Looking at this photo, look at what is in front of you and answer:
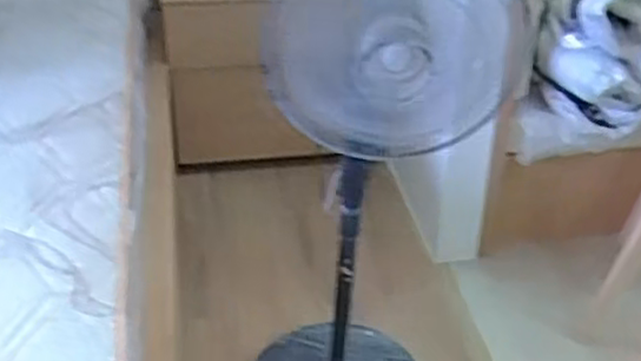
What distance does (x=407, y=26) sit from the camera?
120.3 cm

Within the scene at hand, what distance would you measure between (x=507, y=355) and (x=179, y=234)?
807mm

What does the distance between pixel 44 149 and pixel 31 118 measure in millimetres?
146

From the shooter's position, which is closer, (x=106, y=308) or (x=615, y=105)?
(x=106, y=308)

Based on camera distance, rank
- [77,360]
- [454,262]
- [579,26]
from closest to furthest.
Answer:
[77,360], [579,26], [454,262]

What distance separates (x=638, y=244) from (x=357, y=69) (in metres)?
0.830

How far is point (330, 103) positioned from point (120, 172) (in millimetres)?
431

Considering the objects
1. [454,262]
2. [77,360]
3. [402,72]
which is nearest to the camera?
[77,360]

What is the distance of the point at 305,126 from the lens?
4.438 feet

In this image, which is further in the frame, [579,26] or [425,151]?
[579,26]

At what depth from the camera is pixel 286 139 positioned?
235.2 centimetres

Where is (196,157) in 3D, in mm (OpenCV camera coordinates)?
(-366, -68, 2440)

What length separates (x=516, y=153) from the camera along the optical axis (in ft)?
6.219

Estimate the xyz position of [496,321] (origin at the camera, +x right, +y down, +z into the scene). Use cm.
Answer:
(42.7, 34.1, 195.4)

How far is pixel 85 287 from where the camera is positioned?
1.235 metres

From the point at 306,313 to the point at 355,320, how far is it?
6.25 inches

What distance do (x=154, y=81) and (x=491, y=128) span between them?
102.8cm

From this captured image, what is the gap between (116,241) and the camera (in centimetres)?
132.8

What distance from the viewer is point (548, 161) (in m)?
1.889

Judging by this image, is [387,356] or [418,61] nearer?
[418,61]

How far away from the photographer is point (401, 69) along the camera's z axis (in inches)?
49.28

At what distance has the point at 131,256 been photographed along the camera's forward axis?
1380mm

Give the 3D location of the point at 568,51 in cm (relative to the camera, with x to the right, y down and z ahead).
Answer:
(53.7, -28.0, 174.0)
